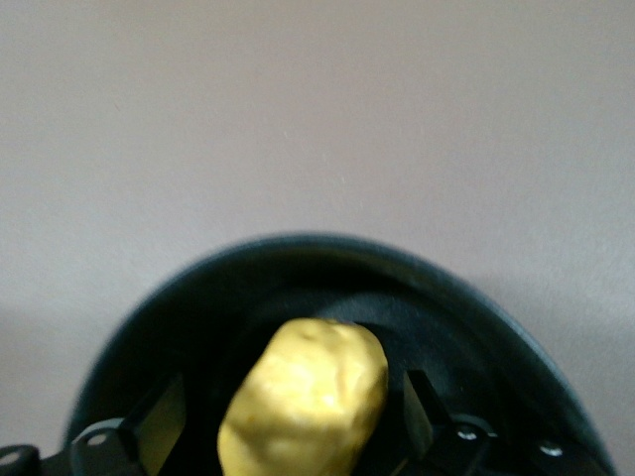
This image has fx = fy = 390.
> Distance between end-effector fingertips and the potato? Tell me briefly.
About 1.5 cm from the potato.
